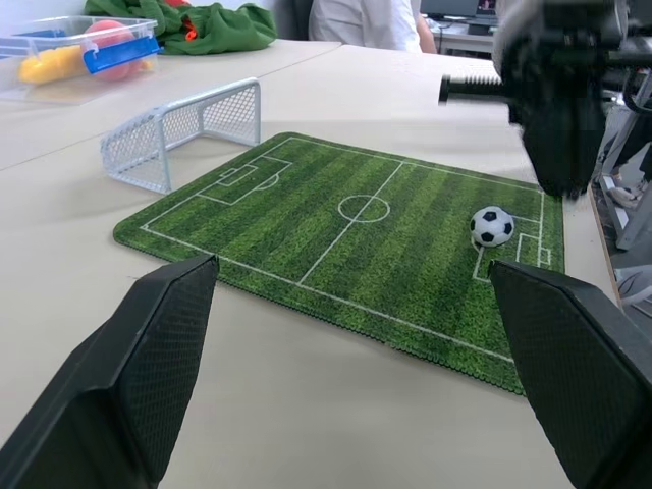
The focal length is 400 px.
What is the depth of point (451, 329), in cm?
17.1
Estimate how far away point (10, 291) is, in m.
0.189
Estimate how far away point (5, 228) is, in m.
0.234
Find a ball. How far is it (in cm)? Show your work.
Pixel: (492, 224)
Endpoints: (471, 231), (514, 222)
Size in the image = √((514 − 471)² + (231 − 222)²) = 44 px
Physical size ≈ 2.4 cm
Depth = focal length × physical size ÷ size in the image = 400 × 2.4 ÷ 44 = 21.8 cm
